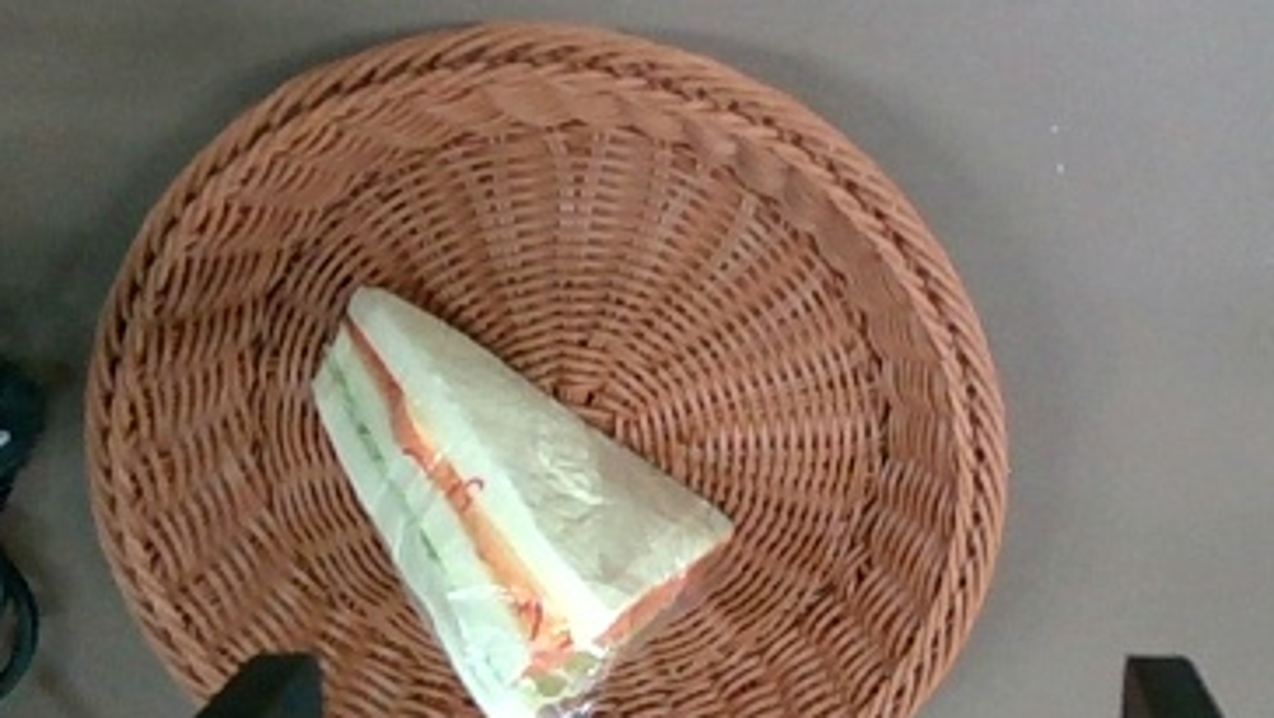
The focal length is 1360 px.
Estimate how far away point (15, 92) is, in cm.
45.0
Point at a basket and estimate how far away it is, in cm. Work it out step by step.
Position in the image: (831, 323)
Edges: (182, 171), (918, 707)
Apparent size = √((918 − 182)² + (707 − 171)²) = 910 px
Actual size ≈ 29.3 cm
Depth = focal length × actual size / apparent size = 1360 × 29.3 / 910 = 43.8 cm
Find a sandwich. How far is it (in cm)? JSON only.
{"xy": [509, 520], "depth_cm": 39.2}
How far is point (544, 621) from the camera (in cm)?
37.6
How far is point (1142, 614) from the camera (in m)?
0.519
